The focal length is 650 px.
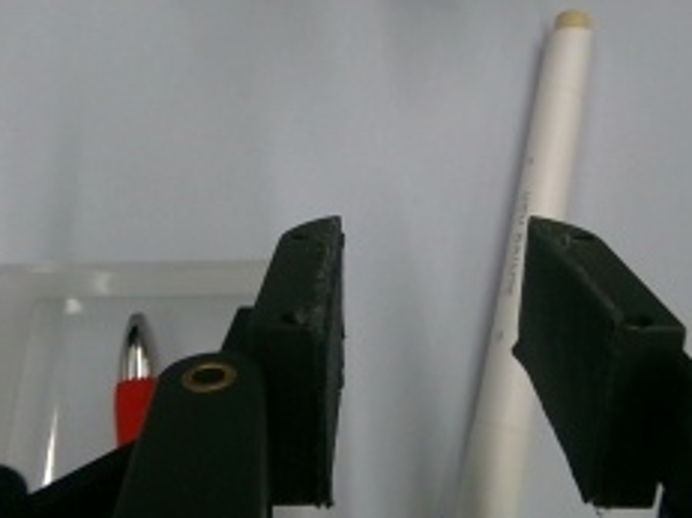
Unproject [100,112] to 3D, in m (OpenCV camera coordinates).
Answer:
(-0.070, -0.042, 0.188)

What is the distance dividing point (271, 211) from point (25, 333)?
2.67 inches

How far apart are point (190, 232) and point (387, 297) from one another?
55 millimetres

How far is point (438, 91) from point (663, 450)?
0.446ft

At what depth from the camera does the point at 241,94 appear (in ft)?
0.615

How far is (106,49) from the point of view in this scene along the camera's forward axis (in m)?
0.195

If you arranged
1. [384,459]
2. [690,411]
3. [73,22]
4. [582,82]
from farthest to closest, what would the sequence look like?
[73,22] > [582,82] > [384,459] > [690,411]

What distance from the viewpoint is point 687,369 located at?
6.5 cm

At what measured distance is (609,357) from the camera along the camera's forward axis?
0.068m

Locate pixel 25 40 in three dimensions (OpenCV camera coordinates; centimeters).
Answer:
(-9.7, -6.6, 19.8)

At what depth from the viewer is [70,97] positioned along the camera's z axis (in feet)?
0.623

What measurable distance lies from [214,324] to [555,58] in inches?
4.61

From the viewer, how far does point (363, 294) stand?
165 mm

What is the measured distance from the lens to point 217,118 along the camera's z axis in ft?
0.608

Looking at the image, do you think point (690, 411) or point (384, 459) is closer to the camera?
point (690, 411)

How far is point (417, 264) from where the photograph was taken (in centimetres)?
16.7

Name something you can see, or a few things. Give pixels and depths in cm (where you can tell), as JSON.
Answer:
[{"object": "white pen", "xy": [504, 381], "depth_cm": 14.7}, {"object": "red pen", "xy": [136, 396]}, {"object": "case", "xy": [25, 318], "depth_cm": 16.7}]
